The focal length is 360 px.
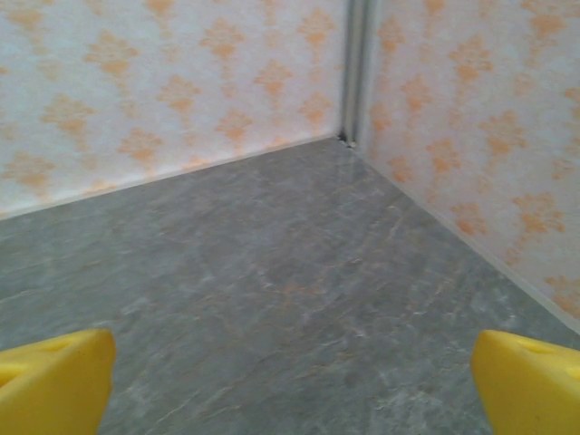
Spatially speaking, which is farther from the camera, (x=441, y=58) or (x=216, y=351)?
(x=441, y=58)

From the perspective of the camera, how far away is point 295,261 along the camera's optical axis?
375 millimetres

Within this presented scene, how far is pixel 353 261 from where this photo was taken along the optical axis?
373 millimetres

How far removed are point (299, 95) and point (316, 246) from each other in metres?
0.29

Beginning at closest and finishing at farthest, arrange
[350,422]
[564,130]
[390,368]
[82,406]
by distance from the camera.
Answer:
[82,406]
[350,422]
[390,368]
[564,130]

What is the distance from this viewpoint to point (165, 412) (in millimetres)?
260

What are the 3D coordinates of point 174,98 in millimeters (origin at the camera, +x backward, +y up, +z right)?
(-495, 163, -167)

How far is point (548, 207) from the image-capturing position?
14.23 inches

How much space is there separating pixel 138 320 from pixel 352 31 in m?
0.48

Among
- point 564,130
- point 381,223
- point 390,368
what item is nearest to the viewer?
point 390,368

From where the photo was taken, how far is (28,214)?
1.480ft

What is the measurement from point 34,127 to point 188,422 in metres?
0.41

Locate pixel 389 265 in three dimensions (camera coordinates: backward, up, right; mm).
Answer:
(-369, -53, 100)

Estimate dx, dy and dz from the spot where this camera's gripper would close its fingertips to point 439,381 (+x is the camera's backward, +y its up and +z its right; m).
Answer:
(-0.180, -0.095, 0.113)

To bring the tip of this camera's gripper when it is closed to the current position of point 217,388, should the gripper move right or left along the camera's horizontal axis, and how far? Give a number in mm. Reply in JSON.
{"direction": "left", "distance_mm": 60}

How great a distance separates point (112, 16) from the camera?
16.32 inches

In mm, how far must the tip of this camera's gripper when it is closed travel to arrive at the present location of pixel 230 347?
227

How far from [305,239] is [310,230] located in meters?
0.02

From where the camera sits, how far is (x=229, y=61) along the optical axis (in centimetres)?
50.0

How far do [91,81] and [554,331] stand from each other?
56.7cm

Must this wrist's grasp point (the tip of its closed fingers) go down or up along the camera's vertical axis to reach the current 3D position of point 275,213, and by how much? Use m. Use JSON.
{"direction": "up", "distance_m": 0.037}

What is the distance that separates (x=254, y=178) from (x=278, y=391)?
299 mm

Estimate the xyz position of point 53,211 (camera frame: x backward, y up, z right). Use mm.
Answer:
(-453, 4, -311)

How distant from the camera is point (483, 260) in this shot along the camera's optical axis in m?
0.37

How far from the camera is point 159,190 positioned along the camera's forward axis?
0.48m

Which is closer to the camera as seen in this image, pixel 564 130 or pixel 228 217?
pixel 564 130

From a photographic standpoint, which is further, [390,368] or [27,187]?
[27,187]
